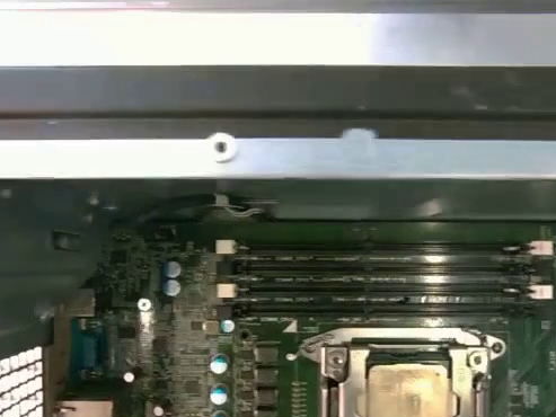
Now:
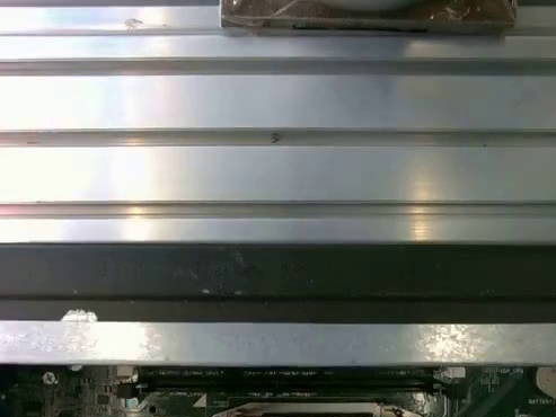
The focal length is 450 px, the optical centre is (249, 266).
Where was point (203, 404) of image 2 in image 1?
[293, 329]
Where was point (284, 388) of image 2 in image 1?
[372, 313]
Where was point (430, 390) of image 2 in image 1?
[513, 314]
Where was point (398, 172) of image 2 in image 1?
hidden
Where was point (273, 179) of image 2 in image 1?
hidden
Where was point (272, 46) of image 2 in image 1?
out of view
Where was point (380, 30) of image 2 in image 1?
out of view
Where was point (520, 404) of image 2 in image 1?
out of view
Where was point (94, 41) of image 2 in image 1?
out of view
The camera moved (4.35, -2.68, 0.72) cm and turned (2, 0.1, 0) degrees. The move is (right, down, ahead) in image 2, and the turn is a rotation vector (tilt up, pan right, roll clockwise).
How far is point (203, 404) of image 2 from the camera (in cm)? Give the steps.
In image 1: (293, 329)
Lens distortion: small
With the camera's turn undone = (293, 329) rotated by (-2, -0.1, 0) degrees = (292, 345)
Parallax in x = 292 − 203 = 89 px
Pixels from centre = 292 − 249 = 43 px
Depth = (focal length × move right − pixels from centre × move ahead) / parallax = (450 × 4.35 − 43 × 0.72) / 89 = (1957.5 − 30.96) / 89 = 1926.54 / 89 = 21.6 cm
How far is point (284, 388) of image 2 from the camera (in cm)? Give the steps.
In image 1: (372, 313)
Lens distortion: small
With the camera's turn undone = (372, 313) rotated by (-2, -0.1, 0) degrees = (372, 329)
Parallax in x = 372 − 284 = 88 px
Pixels from centre = 372 − 249 = 123 px
Depth = (focal length × move right − pixels from centre × move ahead) / parallax = (450 × 4.35 − 123 × 0.72) / 88 = (1957.5 − 88.56) / 88 = 1868.94 / 88 = 21.2 cm
